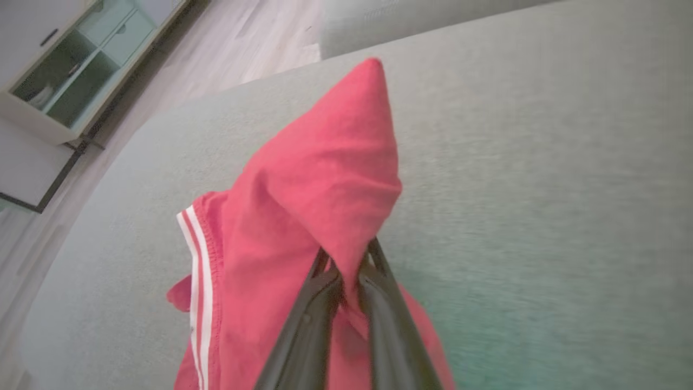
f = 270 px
Give me the depth of point <68, 104>. 150.3 centimeters.
Give me the depth of point <120, 87>. 174.0 centimeters.
Give me the depth of point <272, 293>. 11.5 centimeters.
Give me the depth of point <481, 21>. 25.8 centimeters.
Give me the depth of point <89, 104>. 159.1 centimeters.
